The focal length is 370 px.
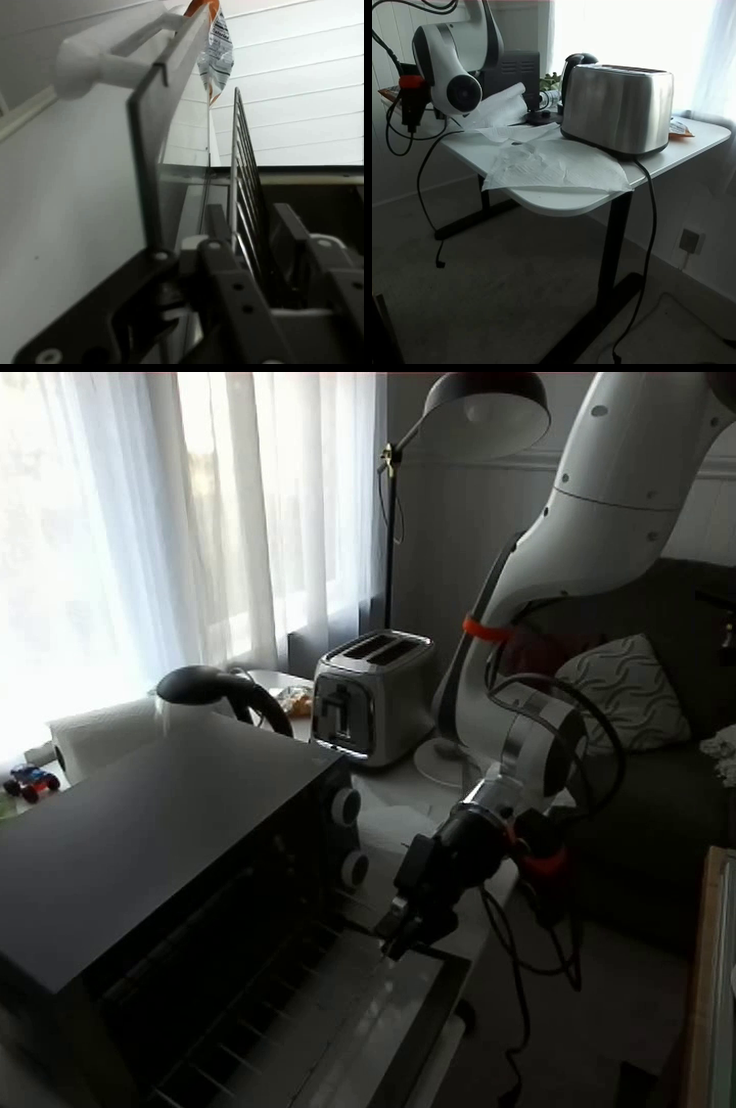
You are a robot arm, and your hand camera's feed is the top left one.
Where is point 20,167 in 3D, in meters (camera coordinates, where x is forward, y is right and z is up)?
(0.140, -0.061, 0.006)

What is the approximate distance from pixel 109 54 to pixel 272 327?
0.13 m

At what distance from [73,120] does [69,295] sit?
0.08 m

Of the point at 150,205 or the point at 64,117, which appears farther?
the point at 64,117

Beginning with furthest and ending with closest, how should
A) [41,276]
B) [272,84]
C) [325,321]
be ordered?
[272,84], [41,276], [325,321]

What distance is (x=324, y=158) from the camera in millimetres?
1199

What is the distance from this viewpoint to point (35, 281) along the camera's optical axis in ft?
0.46

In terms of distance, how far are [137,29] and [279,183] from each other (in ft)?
0.79

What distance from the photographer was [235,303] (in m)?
0.09

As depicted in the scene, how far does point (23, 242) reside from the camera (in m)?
0.14

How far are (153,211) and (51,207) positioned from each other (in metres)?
0.06

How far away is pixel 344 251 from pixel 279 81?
3.408 ft

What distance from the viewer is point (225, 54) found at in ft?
1.52

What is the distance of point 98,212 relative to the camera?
0.660 feet

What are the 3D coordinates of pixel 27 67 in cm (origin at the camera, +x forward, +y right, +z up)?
(112.2, -46.8, 34.6)

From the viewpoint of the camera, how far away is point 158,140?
0.13 meters

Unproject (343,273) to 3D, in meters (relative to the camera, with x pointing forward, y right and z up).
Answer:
(0.103, 0.045, -0.025)

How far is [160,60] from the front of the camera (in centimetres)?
14.2

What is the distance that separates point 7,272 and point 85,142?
0.09 metres

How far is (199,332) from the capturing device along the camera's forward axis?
0.803ft

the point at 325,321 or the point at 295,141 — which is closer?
the point at 325,321

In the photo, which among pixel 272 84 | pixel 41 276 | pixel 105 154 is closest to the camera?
pixel 41 276

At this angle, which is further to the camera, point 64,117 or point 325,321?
point 64,117
